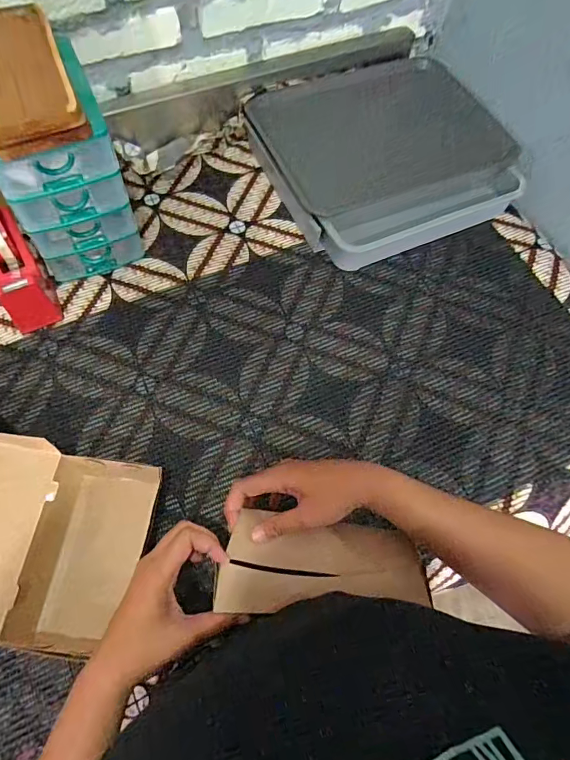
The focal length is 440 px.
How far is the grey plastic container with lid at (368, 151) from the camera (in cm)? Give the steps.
Opposite edges: (282, 203), (500, 122)
Real size: about 37.1 cm
Size in the image = sqrt((500 - 282)^2 + (203 - 122)^2) = 233 px
Depth = focal length * real size / size in the image = 440 * 37.1 / 233 = 70.1 cm
